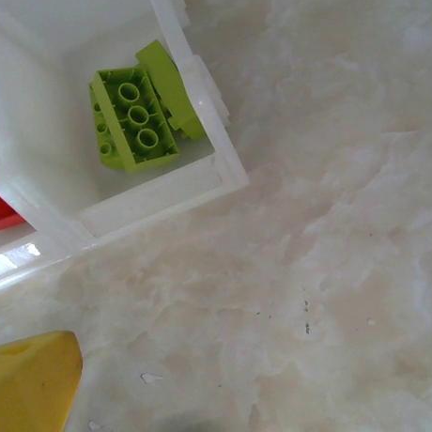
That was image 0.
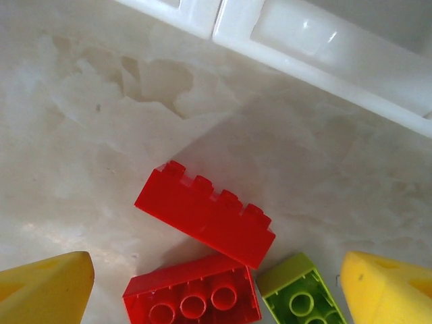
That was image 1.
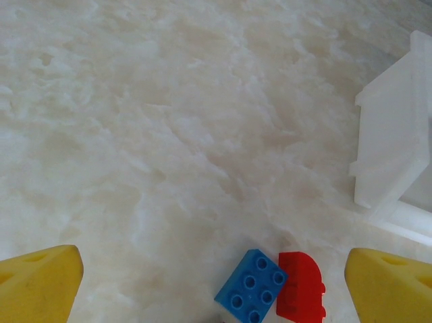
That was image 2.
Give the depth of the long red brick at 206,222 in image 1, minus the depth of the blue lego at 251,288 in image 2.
-7 centimeters
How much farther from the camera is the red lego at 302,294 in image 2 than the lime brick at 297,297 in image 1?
5 centimeters
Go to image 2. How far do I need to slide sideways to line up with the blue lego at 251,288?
Right by 3 centimeters
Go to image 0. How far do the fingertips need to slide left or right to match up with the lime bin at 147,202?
Left by 7 centimeters
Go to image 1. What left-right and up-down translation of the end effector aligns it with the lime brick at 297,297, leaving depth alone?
Right by 4 centimeters; down by 5 centimeters
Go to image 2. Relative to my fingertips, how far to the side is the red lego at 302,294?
Right by 6 centimeters
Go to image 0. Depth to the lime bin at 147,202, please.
About 23 centimeters
